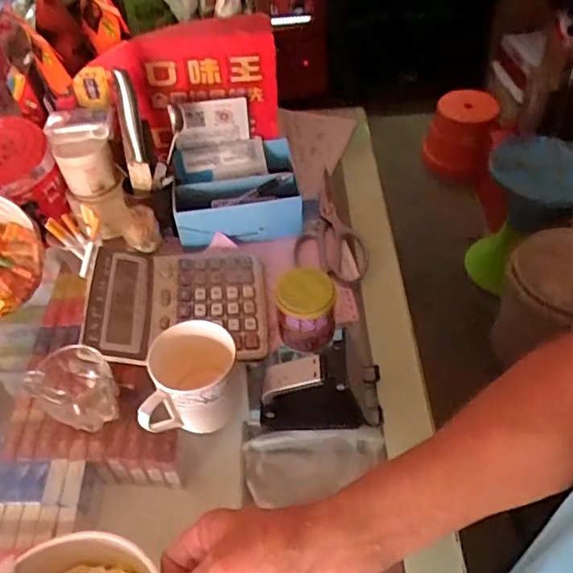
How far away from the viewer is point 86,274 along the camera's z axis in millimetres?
703

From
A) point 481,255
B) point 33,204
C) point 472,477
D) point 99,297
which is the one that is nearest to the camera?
point 472,477

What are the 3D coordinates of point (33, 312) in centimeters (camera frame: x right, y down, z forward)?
(-54.3, 5.6, 121.9)

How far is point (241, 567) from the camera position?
1.130 ft

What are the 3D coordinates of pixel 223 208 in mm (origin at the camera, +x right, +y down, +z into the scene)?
(-78, -97, 703)

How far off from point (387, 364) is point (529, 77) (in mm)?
2003

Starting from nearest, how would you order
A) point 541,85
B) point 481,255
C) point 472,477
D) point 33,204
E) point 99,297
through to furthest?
point 472,477 → point 99,297 → point 33,204 → point 481,255 → point 541,85

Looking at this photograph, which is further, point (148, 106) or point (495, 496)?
point (148, 106)

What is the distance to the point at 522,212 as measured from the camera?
1816 mm

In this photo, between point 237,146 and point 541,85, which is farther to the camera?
point 541,85

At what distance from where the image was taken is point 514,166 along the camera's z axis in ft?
5.338

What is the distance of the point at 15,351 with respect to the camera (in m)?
1.334

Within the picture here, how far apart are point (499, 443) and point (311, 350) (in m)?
0.290

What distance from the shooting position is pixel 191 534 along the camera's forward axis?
15.44 inches

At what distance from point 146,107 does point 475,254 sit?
4.607 feet

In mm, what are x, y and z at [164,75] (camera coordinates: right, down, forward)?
(-142, -246, 661)

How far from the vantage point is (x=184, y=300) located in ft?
2.133

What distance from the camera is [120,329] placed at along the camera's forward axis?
61.2 cm

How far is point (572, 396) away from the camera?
1.277 feet

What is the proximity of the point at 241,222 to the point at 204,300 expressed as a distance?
11.9 centimetres

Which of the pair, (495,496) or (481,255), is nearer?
(495,496)

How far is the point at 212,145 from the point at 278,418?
14.32 inches

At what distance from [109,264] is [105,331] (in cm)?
9.2
